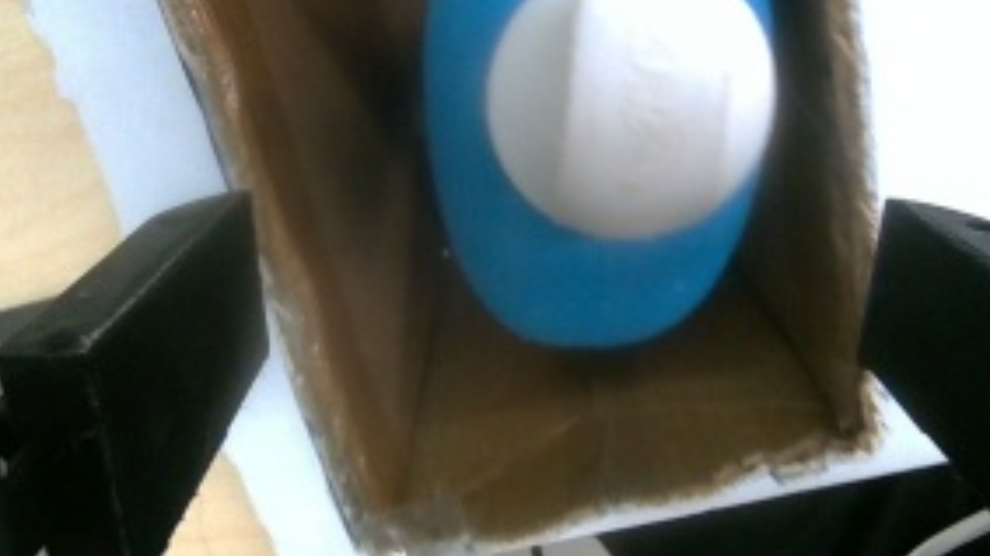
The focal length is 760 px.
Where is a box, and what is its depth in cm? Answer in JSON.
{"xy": [495, 438], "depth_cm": 16.7}
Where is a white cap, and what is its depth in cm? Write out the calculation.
Location: (631, 64)
Edges: (488, 96), (774, 96)
Size in the image = 774 - 488 = 286 px
True size ≈ 3.2 cm
Depth = focal length * true size / size in the image = 760 * 3.2 / 286 = 8.5 cm
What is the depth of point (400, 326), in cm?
18.5
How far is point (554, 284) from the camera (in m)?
0.114
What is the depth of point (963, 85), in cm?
26.9
